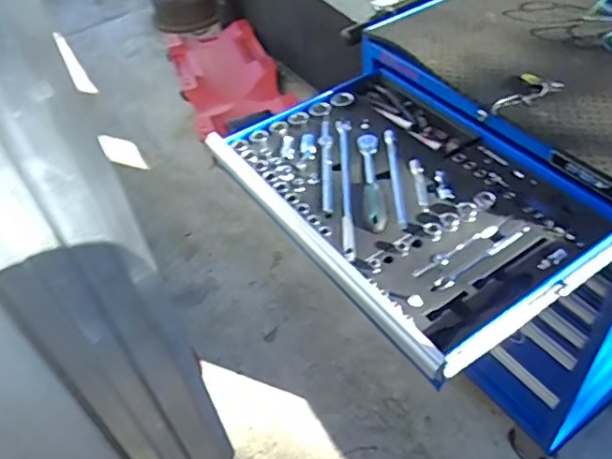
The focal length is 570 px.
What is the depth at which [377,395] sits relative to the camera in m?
1.73

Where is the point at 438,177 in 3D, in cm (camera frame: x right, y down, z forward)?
(22.9, -9.0, 98.7)

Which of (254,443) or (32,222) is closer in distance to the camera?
(32,222)

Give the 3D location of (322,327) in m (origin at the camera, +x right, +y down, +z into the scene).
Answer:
(0.055, 0.315, 1.843)

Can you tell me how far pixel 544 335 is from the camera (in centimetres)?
115.2

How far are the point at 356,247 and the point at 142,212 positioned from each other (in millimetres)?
2005

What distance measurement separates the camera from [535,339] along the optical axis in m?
1.18

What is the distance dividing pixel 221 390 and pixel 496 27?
1272mm

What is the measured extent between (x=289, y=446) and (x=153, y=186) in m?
1.48

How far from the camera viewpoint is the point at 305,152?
1.07 meters

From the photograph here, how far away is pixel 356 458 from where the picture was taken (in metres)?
1.65

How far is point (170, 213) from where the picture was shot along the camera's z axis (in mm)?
2595

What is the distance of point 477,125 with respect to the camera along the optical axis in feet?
3.33

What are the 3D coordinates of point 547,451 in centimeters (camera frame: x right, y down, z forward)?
(61.3, 56.4, 144.0)

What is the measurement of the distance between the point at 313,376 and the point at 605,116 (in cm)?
112.2

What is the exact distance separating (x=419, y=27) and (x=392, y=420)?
109.0cm

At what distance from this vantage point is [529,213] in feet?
2.90

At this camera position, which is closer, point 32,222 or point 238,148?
point 32,222

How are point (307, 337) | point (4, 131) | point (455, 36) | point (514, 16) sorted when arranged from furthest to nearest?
point (307, 337)
point (455, 36)
point (514, 16)
point (4, 131)

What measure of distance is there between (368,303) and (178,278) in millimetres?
1449

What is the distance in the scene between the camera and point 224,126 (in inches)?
106.49

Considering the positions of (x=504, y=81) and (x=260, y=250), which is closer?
(x=504, y=81)

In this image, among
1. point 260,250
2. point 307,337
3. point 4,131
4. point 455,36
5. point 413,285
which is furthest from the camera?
point 260,250
